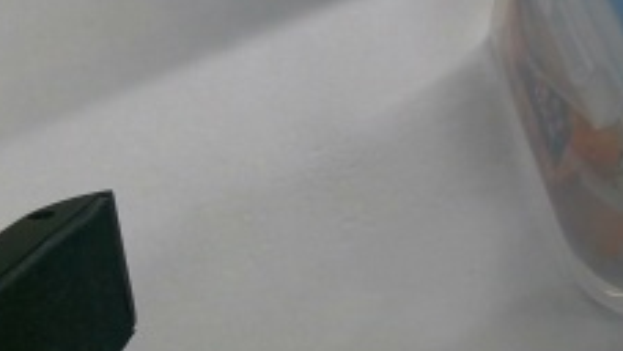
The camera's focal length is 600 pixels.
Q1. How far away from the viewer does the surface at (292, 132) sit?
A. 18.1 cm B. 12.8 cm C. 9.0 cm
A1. A. 18.1 cm

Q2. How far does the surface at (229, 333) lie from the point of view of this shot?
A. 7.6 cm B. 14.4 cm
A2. B. 14.4 cm

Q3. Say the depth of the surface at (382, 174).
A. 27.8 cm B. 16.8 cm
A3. B. 16.8 cm

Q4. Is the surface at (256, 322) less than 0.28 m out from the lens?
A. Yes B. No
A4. A. Yes

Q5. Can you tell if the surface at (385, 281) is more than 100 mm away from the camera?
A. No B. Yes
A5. B. Yes

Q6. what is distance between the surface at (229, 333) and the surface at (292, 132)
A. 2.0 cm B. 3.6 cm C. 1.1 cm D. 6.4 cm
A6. D. 6.4 cm

